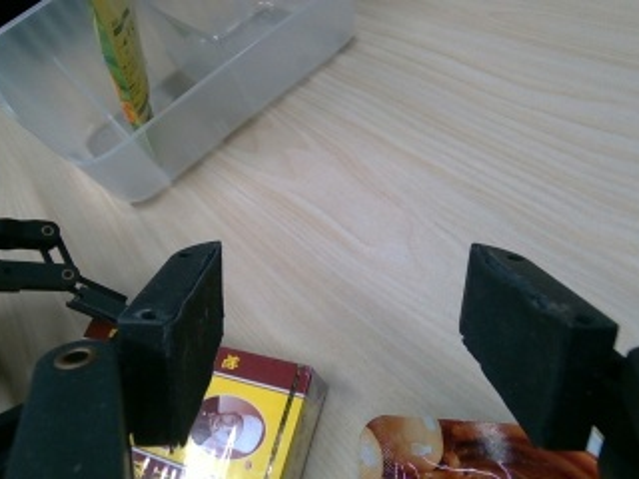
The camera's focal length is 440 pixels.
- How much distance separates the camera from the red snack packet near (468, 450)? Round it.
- I'd estimate 6 inches.
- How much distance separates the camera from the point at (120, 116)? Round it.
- I'd estimate 14 inches.
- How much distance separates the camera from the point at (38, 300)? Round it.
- I'd estimate 10 inches.
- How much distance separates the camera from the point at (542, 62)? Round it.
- I'd estimate 10 inches.
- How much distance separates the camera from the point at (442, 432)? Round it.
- I'd estimate 6 inches.
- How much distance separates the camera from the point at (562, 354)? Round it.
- I'd estimate 3 inches.
